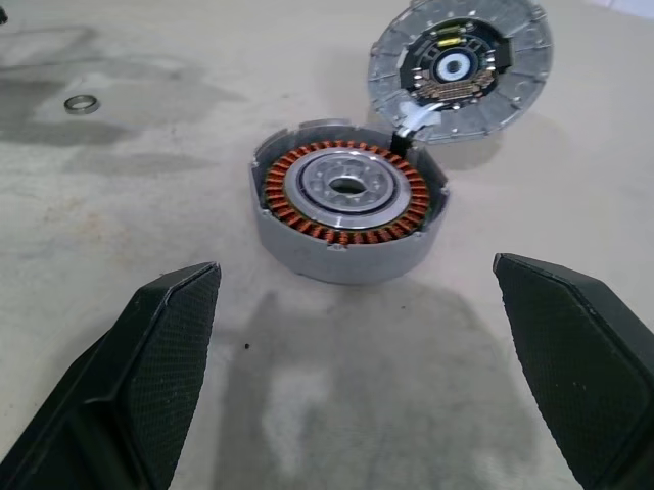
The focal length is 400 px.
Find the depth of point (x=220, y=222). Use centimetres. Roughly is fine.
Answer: 20 cm
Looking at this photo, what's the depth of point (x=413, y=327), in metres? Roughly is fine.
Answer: 0.16 m
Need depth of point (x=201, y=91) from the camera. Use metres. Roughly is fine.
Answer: 0.29 m
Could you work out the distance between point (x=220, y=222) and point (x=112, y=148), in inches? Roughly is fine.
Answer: 4 in
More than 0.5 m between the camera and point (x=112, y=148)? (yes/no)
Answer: no
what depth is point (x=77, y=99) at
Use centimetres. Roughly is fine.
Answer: 27 cm
